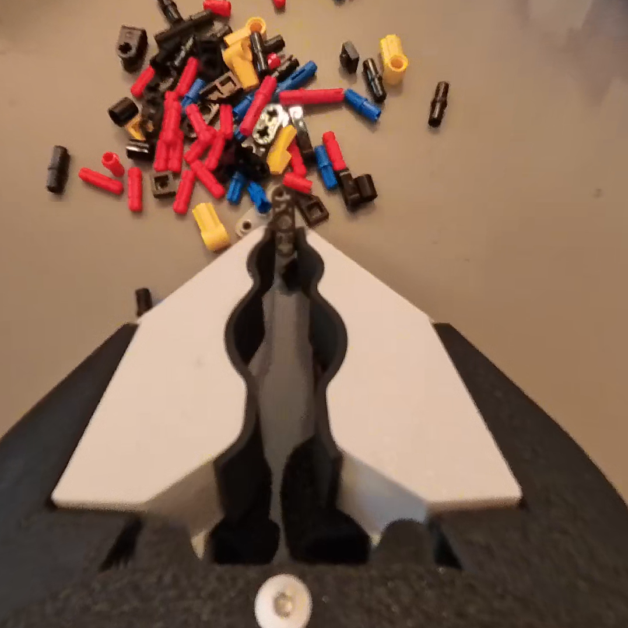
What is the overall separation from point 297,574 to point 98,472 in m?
0.033

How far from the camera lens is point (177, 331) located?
0.093 metres

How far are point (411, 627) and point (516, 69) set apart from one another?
19.0 centimetres

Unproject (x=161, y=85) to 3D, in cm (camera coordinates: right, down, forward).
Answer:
(-5.6, -8.4, 16.4)

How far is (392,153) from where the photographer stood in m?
0.169

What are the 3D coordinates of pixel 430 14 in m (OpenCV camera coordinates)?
(0.045, -0.118, 0.179)

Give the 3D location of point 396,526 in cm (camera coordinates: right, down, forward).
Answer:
(1.0, 2.7, 6.3)

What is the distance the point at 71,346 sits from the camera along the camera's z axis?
0.152 m

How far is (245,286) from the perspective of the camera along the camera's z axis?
0.106 meters

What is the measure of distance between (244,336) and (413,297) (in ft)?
0.260

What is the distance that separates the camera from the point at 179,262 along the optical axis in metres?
0.159

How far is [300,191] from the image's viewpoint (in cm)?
16.3

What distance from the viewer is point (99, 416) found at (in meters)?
0.076

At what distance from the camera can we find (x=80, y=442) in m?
0.071

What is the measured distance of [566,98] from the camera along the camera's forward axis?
0.177 meters
